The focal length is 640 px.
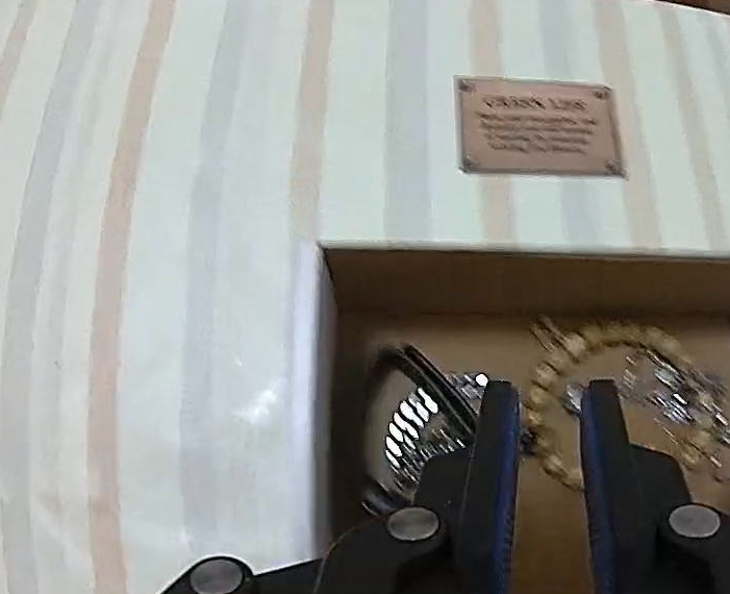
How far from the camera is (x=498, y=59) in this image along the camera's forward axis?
0.280 meters

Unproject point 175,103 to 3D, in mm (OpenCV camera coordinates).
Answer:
(-90, -84, 275)

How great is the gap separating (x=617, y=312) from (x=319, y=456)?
132 mm

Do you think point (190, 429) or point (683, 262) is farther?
point (190, 429)

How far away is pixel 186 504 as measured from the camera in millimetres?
231

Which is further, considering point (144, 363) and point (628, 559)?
point (144, 363)

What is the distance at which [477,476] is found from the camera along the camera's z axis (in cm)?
9.5

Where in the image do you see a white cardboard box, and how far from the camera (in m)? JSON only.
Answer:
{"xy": [315, 360], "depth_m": 0.175}

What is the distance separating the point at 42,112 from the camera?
275mm

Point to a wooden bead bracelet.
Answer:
[611,339]

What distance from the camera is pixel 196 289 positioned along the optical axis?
0.253m

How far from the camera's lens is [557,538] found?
22.4 centimetres

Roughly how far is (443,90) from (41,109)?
0.197 meters

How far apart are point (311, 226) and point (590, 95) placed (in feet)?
0.471

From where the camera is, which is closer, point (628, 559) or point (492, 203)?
point (628, 559)

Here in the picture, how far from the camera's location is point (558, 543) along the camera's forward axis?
22.3 centimetres

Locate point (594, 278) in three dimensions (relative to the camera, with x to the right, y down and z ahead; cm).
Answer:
(7.4, -0.5, 19.9)

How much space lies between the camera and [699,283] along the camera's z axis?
205 mm

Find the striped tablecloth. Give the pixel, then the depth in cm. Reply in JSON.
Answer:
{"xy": [122, 203], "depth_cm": 26.2}

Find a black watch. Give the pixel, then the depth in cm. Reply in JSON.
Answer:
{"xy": [403, 422], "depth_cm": 23.3}
